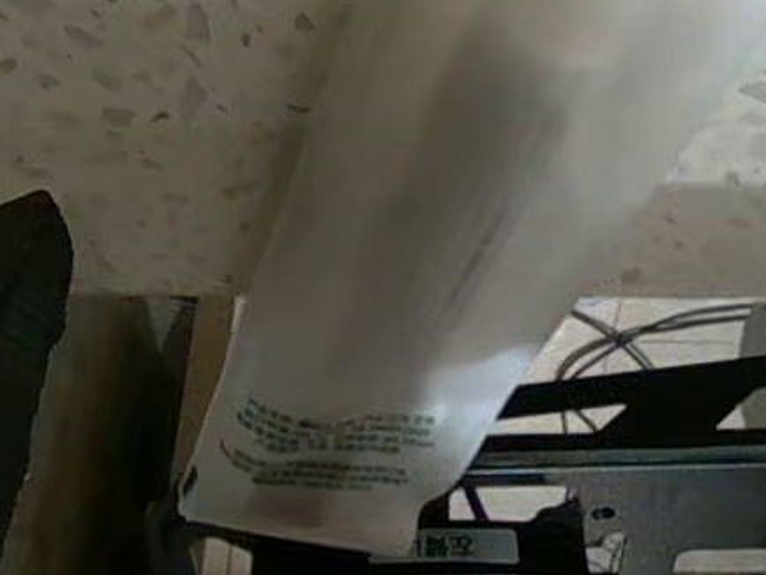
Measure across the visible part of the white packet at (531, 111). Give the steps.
Physical size ≈ 3.8 cm
Edge pixels: (340, 42), (672, 162)
Apparent size = sqrt((672 - 340)^2 + (162 - 42)^2) = 353 px
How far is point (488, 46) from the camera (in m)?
0.110
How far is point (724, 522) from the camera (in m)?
0.311
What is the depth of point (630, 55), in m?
0.112
